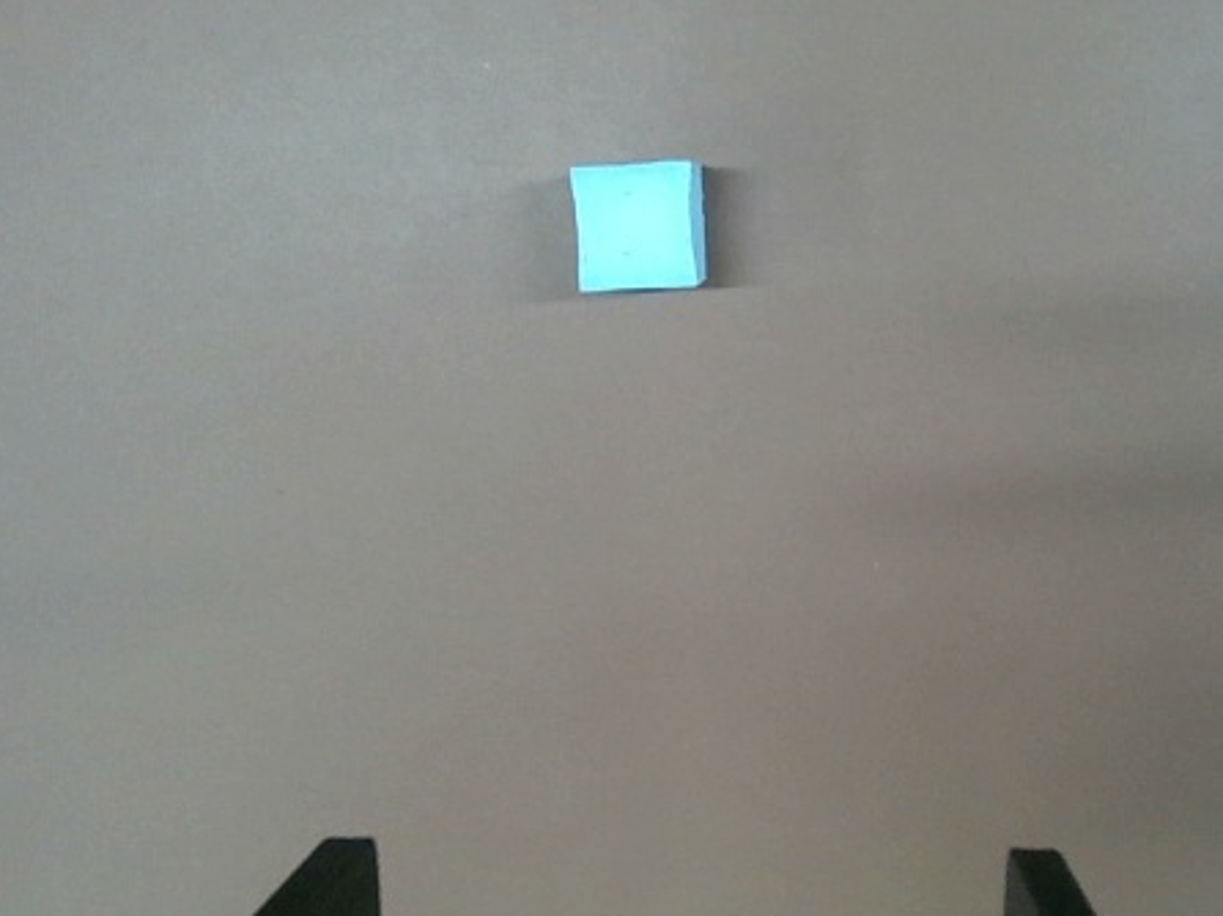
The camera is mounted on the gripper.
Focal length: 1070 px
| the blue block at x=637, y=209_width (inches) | 2.4 |
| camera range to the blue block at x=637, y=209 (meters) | 0.518 |
